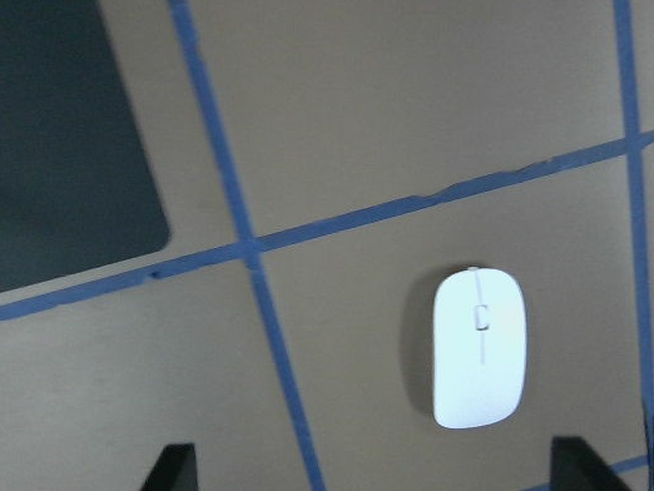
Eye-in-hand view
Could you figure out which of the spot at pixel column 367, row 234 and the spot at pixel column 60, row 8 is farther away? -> The spot at pixel column 367, row 234
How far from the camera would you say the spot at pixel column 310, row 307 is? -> About 36.4 cm
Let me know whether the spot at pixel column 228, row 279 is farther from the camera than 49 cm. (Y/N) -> N
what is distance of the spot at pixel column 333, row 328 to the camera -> About 37.1 cm
